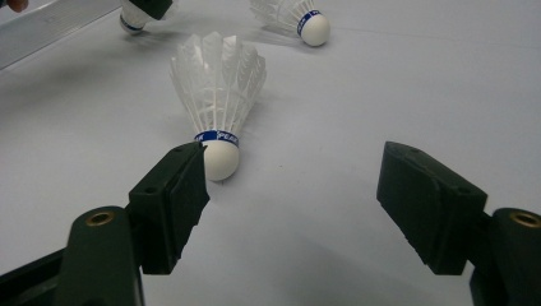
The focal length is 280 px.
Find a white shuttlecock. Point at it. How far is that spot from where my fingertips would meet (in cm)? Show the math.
Where the fingertips would meet: at (292, 169), depth ≈ 11.2 cm
White shuttlecock: at (218, 72), depth ≈ 15.8 cm
Forward = object depth − fingertip depth = 15.8 − 11.2 = 4.6 cm
Right of the fingertips ≈ -3.8 cm
Down from the fingertips ≈ -5.3 cm
Straight-line distance = √(forward² + right² + down²) = √(4.6² + (-3.8)² + (-5.3)²) = 8.0 cm
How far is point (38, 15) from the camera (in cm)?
40.2
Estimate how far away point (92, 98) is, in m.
0.239
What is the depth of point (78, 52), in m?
0.305
